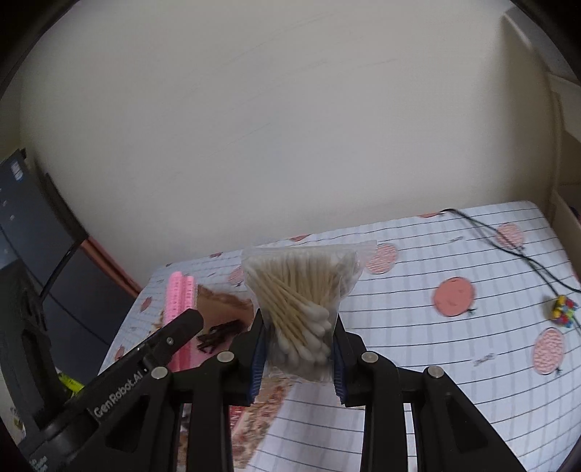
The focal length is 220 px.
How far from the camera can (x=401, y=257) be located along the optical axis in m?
0.356

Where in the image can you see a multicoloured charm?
[565, 311]

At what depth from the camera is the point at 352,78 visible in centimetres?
28.6

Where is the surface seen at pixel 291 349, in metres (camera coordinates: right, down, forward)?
(0.001, 0.047, 0.097)

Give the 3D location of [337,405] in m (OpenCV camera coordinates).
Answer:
(0.060, 0.194, 0.222)

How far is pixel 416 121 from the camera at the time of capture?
1.000 ft

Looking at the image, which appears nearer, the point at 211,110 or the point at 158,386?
the point at 158,386

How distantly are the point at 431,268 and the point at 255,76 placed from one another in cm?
45.5

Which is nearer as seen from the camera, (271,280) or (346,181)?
(271,280)

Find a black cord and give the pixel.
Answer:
(508,247)

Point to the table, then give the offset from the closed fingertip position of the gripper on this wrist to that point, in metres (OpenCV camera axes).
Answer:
(454, 363), offset (0.197, 0.101, 0.056)

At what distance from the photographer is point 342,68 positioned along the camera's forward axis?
278 millimetres

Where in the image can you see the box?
[225, 301]

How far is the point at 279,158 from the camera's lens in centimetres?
43.7

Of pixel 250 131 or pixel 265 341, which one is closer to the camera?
pixel 265 341

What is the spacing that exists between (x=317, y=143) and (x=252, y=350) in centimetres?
40.4

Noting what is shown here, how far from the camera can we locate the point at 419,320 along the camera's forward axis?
0.259m

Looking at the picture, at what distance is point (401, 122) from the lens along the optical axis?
0.317 m

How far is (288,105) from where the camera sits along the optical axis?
0.352 meters

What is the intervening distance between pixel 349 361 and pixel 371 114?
1.310 ft

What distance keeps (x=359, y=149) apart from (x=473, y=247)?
274 millimetres

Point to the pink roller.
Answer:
(177, 310)
